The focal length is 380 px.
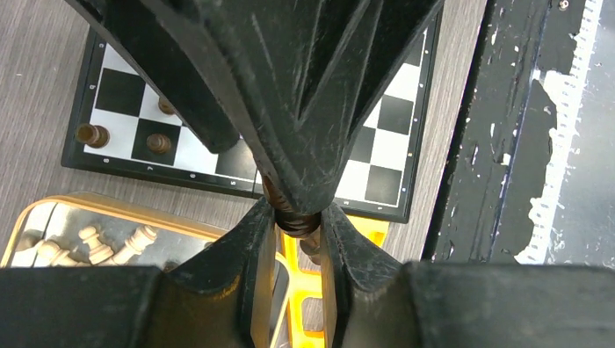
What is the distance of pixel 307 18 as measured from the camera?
7.0cm

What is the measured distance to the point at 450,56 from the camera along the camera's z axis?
368mm

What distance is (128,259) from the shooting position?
0.29 metres

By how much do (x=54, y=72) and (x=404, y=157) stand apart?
11.50 inches

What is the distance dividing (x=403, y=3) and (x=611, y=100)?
452mm

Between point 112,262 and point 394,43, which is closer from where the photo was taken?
point 394,43

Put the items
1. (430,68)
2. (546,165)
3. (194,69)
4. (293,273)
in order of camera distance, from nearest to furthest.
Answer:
(194,69), (293,273), (430,68), (546,165)

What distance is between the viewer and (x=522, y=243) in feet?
1.27

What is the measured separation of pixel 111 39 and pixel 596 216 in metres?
0.49

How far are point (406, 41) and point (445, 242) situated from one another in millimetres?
313

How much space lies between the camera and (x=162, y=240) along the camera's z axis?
0.30 m

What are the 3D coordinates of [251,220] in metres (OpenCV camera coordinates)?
(-0.018, 0.014, 0.120)

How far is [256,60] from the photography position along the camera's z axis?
6.4cm

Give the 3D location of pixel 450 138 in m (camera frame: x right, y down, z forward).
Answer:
(0.139, -0.035, 0.370)

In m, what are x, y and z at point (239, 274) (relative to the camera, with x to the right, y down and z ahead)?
(-0.014, 0.020, 0.077)

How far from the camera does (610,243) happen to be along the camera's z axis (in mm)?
415

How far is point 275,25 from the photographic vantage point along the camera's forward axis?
0.211ft

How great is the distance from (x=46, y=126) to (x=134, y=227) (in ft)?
0.33

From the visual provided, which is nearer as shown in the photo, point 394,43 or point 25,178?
point 394,43

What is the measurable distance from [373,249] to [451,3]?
0.35m

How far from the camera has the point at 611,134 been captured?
0.42 m

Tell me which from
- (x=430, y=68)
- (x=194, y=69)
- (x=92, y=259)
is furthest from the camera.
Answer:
(x=430, y=68)
